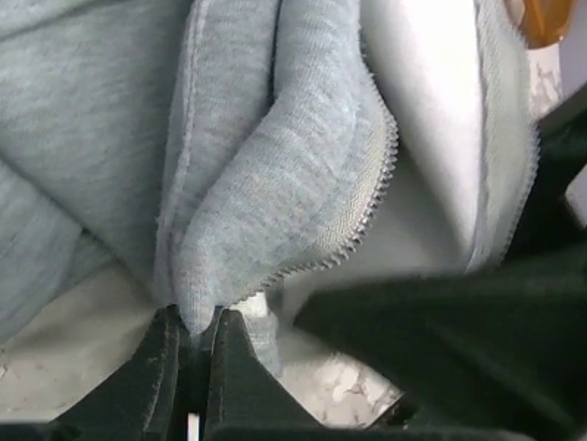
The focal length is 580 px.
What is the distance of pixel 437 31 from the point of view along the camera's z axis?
17.2 cm

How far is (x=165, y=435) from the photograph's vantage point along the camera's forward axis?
0.233 ft

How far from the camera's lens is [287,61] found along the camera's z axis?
0.151 meters

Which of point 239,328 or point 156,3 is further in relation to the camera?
point 156,3

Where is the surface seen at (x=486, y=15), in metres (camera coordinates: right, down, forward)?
(0.058, -0.062, 0.184)

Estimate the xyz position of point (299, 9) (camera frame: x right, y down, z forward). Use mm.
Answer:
(1, -56, 156)

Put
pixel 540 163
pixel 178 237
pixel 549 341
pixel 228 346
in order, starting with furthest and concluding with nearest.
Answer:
pixel 540 163
pixel 549 341
pixel 178 237
pixel 228 346

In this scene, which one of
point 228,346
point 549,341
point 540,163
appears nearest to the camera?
point 228,346

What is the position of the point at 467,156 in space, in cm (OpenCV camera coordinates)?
(4.8, -1.8, 16.9)

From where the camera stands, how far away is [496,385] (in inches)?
6.63

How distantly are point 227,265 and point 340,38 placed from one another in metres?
0.067

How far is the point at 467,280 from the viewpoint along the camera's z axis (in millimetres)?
162

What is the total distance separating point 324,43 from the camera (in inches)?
5.98

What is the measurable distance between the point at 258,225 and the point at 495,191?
3.13 inches

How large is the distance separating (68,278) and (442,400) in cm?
11.8

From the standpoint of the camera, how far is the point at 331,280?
0.591ft

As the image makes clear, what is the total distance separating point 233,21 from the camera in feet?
0.510

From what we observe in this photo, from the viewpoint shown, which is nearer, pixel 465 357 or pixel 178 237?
pixel 178 237

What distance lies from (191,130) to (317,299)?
6.4cm

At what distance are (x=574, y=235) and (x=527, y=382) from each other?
7.3 cm

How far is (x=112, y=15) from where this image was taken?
0.156 metres

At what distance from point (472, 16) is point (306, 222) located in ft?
0.294

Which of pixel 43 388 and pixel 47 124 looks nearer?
pixel 47 124
